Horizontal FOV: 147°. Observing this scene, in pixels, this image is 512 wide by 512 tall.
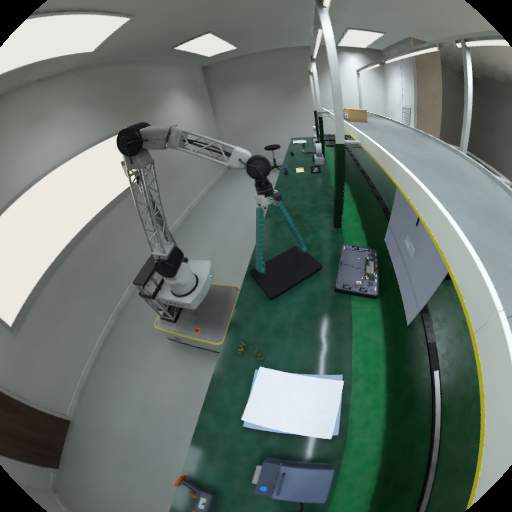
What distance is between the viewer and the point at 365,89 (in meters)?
2.559

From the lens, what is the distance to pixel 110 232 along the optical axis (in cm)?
179.0

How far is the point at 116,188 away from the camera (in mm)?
1794

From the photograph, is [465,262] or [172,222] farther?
[172,222]

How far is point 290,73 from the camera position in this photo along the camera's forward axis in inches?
107.89

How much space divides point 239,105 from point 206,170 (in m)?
1.681

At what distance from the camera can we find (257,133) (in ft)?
12.723

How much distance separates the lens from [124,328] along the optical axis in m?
1.738

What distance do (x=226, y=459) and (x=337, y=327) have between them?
2.084 ft

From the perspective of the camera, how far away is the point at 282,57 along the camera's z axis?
8.209 feet

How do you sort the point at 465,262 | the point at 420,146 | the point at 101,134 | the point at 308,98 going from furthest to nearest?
the point at 308,98 > the point at 101,134 > the point at 420,146 > the point at 465,262

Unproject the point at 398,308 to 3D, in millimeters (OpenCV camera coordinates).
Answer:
(604, 223, 674)

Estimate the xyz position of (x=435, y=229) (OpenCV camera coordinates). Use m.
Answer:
(0.339, -0.050, 0.266)

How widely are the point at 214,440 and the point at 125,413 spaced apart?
137.2 centimetres

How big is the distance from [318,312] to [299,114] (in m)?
4.172

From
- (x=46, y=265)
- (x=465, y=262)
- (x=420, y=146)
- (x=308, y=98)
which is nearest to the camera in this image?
(x=465, y=262)

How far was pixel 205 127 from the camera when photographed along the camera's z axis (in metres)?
3.464

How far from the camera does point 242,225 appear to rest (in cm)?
266.2

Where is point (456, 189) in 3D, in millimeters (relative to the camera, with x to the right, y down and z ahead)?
(548, -182, 323)

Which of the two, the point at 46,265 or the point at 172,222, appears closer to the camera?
the point at 46,265

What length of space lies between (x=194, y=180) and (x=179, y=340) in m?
2.860

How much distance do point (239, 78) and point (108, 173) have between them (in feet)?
11.035

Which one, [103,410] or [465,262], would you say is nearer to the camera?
[465,262]
